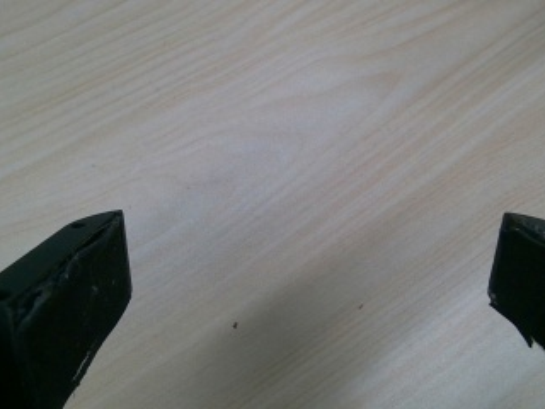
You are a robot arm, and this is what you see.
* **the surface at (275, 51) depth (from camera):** 18.7 centimeters
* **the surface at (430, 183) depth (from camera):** 16.3 centimeters
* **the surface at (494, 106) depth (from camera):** 17.6 centimeters
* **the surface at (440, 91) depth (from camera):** 17.9 centimeters
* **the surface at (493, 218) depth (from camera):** 15.8 centimeters
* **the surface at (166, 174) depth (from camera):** 16.6 centimeters
